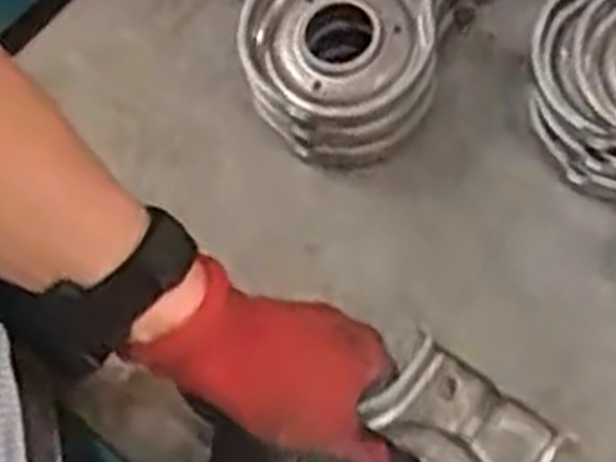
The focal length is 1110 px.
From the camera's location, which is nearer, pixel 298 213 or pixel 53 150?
pixel 53 150

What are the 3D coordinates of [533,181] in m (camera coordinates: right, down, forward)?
(0.126, -0.028, 0.612)

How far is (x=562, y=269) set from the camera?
58.8 cm

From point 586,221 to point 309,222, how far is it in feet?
0.497

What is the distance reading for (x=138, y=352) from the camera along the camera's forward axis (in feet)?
1.480

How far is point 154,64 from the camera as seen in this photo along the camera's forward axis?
67.0 centimetres

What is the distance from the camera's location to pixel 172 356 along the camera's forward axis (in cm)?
44.7

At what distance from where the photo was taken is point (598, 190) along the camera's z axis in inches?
23.39

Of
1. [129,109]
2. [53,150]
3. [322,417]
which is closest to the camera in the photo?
[53,150]

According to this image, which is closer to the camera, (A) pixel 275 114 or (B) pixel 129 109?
(A) pixel 275 114

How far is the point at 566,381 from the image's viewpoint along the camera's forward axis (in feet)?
1.822

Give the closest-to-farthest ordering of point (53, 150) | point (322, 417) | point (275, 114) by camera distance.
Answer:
point (53, 150) → point (322, 417) → point (275, 114)

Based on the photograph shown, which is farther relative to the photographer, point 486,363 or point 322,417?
point 486,363

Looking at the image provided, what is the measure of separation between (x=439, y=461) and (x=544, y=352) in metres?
0.083

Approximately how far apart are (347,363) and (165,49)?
27.2 cm

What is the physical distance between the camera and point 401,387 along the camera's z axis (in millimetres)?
538

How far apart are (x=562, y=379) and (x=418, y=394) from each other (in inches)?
2.87

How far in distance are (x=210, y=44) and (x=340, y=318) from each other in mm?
230

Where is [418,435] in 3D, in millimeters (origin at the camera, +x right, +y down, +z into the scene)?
(53, 97, 535)

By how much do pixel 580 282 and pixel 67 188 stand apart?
299 mm

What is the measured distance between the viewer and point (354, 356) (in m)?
0.489

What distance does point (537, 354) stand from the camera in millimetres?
565

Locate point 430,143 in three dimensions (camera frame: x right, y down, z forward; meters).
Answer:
(0.070, -0.050, 0.626)
